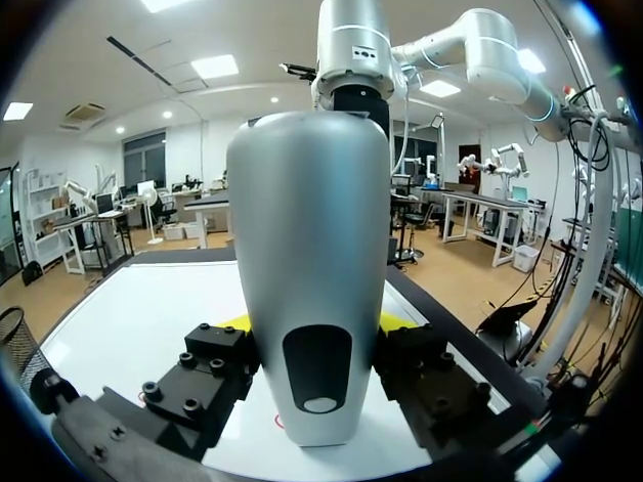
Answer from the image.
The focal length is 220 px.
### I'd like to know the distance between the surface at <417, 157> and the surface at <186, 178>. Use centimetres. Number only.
558

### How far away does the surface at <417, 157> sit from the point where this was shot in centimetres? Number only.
510

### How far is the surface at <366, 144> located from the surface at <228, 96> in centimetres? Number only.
434

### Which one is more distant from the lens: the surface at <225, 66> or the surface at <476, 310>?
surface at <225, 66>

